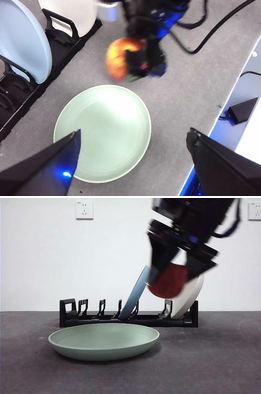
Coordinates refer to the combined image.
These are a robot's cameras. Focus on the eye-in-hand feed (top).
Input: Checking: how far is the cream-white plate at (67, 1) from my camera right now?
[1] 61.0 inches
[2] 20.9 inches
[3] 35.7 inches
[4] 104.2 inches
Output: 2
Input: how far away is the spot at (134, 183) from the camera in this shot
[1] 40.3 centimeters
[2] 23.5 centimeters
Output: 1
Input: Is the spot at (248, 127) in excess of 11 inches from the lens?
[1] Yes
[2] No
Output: 1
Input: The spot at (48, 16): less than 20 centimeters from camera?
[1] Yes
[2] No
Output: 2
